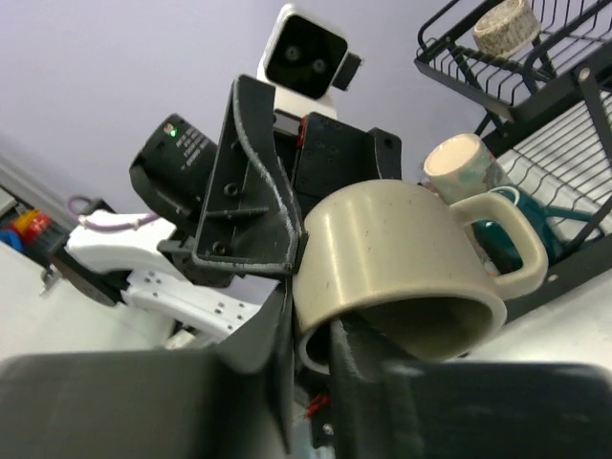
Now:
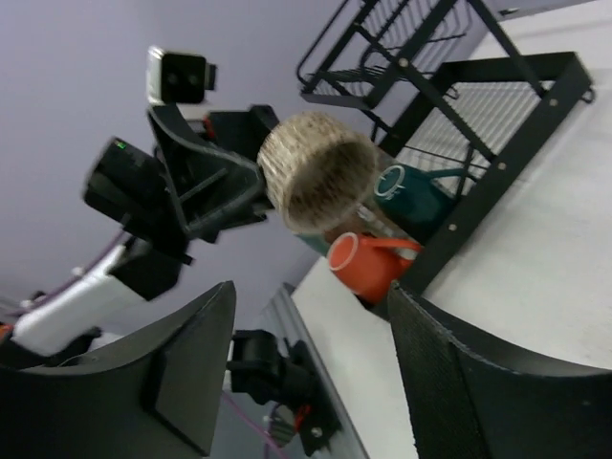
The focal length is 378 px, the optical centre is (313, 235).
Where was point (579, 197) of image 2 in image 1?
out of view
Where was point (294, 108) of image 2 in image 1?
[398, 71]
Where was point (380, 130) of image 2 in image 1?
[490, 124]
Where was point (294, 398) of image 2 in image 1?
[314, 385]
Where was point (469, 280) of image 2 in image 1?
[548, 340]
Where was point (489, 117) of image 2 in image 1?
out of view
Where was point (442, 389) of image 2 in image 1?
on the gripper
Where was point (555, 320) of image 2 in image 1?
out of view
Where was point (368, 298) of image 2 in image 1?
hidden
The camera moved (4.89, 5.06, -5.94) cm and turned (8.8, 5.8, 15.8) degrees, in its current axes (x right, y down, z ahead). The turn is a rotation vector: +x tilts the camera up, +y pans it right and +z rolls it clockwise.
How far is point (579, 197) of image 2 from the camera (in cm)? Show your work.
Same point in image 1: out of view, so can't triangulate
Depth ≈ 41.3 cm
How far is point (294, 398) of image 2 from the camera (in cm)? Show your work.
Same point in image 1: (314, 385)
Lens distortion: small
Without the rotation = (314, 385) rotated by (-8.8, -5.8, -15.8) degrees = (327, 455)
Parallax in y = 455 - 398 = 57 px
Pixels from centre = 455 - 235 = 220 px
Depth = (focal length × move down - pixels from centre × move ahead) / parallax = (378 × 5.06 - 220 × (-5.94)) / 57 = (1912.68 - (-1306.8)) / 57 = 3219.48 / 57 = 56.5 cm
